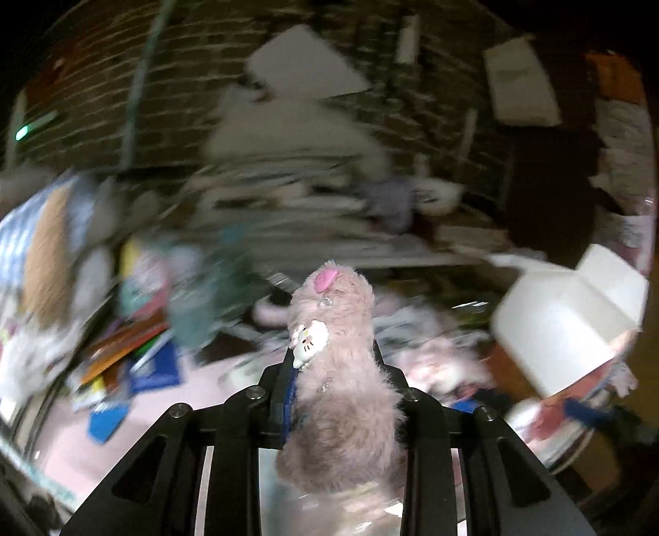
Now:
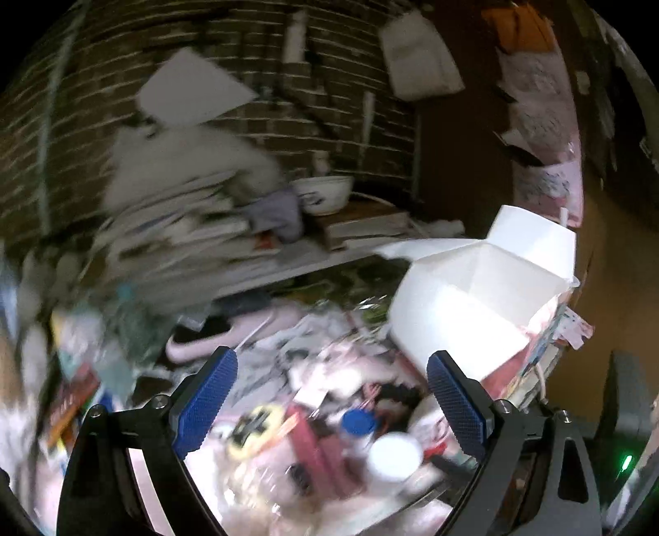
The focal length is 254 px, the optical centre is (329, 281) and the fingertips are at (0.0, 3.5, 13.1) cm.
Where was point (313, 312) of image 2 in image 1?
[410, 306]
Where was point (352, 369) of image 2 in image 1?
[452, 366]
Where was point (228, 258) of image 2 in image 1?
[342, 232]
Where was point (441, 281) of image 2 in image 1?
[552, 293]
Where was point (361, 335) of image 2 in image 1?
[455, 337]
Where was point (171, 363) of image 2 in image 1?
[259, 325]
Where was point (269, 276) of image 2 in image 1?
[381, 259]
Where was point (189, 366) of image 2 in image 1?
[280, 331]
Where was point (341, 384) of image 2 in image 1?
[443, 378]
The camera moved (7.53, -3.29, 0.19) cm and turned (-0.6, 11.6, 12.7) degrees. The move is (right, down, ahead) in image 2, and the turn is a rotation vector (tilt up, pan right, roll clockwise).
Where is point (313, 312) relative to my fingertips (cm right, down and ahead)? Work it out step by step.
Same point in image 1: (410, 306)
Lens distortion: too large to triangulate
Estimated depth ≈ 38.0 cm
Right of the camera = (x - centre x) × depth / focal length = (313 - 329) × 38.0 / 254 = -2.4 cm
Down from the camera = (y - centre y) × depth / focal length = (312 - 281) × 38.0 / 254 = 4.6 cm
Offset = (right, down, depth) - fingertips = (-2.4, 4.6, 38.0) - (0.0, 3.5, 13.1) = (-2.4, 1.1, 24.9) cm
Between the fingers? no
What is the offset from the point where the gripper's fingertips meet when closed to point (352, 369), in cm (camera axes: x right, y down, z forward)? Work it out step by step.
Same point in image 1: (452, 366)
Lens distortion: too large to triangulate
Estimated depth ≈ 25.4 cm
Right of the camera ≈ 2.5 cm
Down from the camera ≈ 9.2 cm
Offset = (right, down, depth) - fingertips = (2.5, 9.2, 25.4) - (0.0, 3.5, 13.1) = (2.5, 5.7, 12.3) cm
Between the fingers? no
